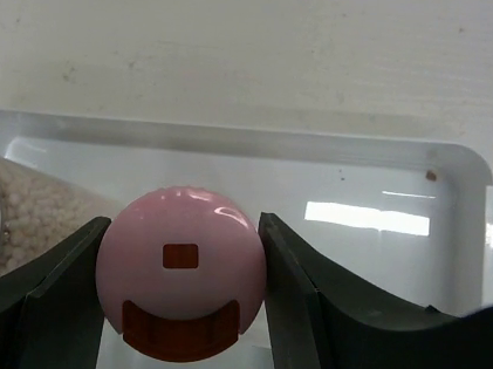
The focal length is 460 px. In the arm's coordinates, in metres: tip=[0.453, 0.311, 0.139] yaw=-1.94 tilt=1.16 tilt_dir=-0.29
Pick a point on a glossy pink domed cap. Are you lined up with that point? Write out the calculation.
Glossy pink domed cap: pixel (182, 262)
Where the gripper would land if lowered straight down: (185, 226)
Offset right in the image ≈ 0.003 m
Offset up in the image ≈ -0.014 m
Image right, in the arm's axes = (cos(yaw), sin(yaw)) = (cos(-1.94), sin(-1.94)) = (-0.361, -0.933)
Image up, in the arm's axes = (-sin(yaw), cos(yaw)) = (0.933, -0.361)
Move = offset right × image right + offset up × image up = 0.003 × (-0.361, -0.933) + (-0.014) × (0.933, -0.361) = (-0.014, 0.002) m
Target = tip + move = (0.453, 0.311) + (-0.014, 0.002) = (0.439, 0.313) m
Distance to move = √((-0.014)² + 0.002²) = 0.014 m
Lined up (within 0.02 m)? 0.014 < 0.02, so yes
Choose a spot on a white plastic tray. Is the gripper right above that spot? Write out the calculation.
White plastic tray: pixel (395, 209)
Where the gripper would land if lowered straight down: (185, 226)
Offset right in the image ≈ 0.088 m
Offset up in the image ≈ 0.021 m
Image right, in the arm's axes = (cos(yaw), sin(yaw)) = (cos(-1.94), sin(-1.94)) = (-0.361, -0.933)
Image up, in the arm's axes = (-sin(yaw), cos(yaw)) = (0.933, -0.361)
Move = offset right × image right + offset up × image up = 0.088 × (-0.361, -0.933) + 0.021 × (0.933, -0.361) = (-0.012, -0.090) m
Target = tip + move = (0.453, 0.311) + (-0.012, -0.090) = (0.441, 0.221) m
Distance to move = √((-0.012)² + (-0.090)²) = 0.091 m
Lined up (within 0.02 m)? 0.091 ≥ 0.02, so no
